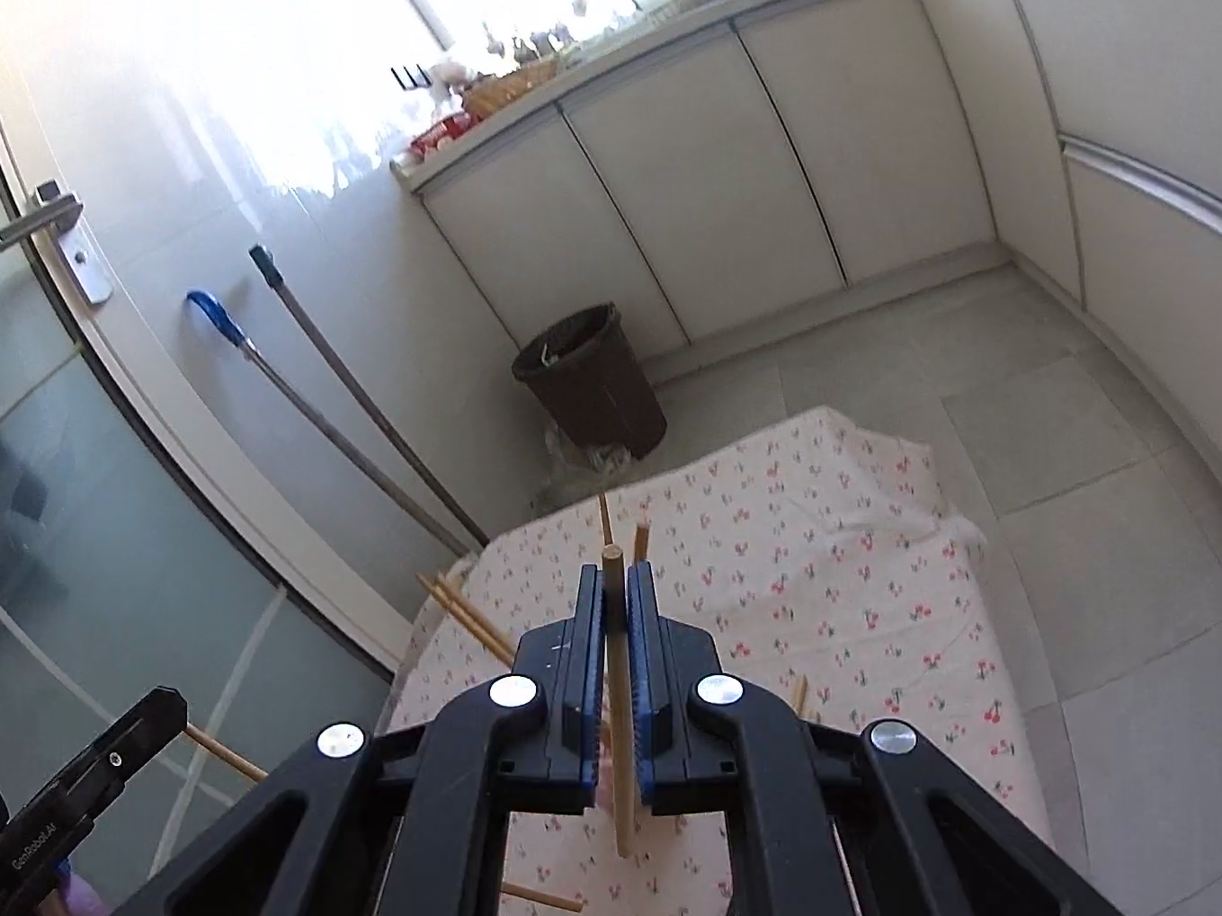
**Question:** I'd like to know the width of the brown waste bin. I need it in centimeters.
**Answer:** I'd estimate 21.5 centimetres.

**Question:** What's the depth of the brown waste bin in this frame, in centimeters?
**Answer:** Approximately 106.7 centimetres.

